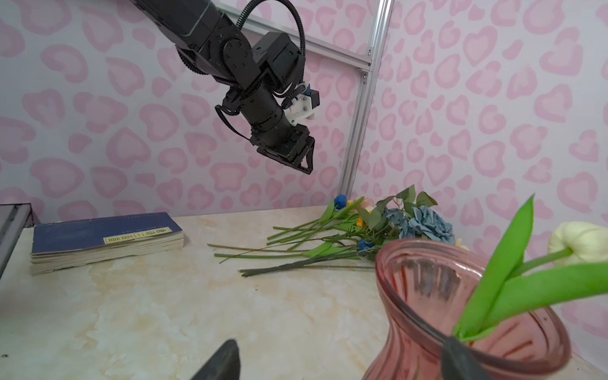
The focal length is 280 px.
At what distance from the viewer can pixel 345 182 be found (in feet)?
3.006

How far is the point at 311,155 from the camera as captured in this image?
1.777 ft

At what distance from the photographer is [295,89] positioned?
0.492 m

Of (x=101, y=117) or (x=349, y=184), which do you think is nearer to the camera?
(x=101, y=117)

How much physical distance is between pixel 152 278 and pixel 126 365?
0.139 metres

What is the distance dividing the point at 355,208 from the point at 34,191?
0.644 meters

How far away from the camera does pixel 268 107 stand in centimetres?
44.4

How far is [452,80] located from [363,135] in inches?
12.08

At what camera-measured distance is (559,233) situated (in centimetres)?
17.3

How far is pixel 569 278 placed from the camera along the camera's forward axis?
0.408 feet

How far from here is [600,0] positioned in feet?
1.334

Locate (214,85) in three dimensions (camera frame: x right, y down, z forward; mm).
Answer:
(-195, -218, 661)

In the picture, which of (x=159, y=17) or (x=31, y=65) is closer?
(x=159, y=17)

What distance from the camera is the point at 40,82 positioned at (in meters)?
0.537

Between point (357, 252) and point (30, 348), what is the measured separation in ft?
1.488

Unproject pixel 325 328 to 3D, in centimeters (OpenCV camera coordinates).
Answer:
(3.4, 18.4, 39.6)

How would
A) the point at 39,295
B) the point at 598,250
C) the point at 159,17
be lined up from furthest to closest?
1. the point at 39,295
2. the point at 159,17
3. the point at 598,250

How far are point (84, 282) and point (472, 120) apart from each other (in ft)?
2.417

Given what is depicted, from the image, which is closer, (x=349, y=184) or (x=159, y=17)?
(x=159, y=17)

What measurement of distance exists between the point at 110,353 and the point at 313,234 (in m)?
0.397

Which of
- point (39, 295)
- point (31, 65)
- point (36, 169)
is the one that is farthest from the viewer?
point (36, 169)

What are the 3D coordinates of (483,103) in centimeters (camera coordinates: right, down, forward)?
(38.9, -17.6, 56.3)

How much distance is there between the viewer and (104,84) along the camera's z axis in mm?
575
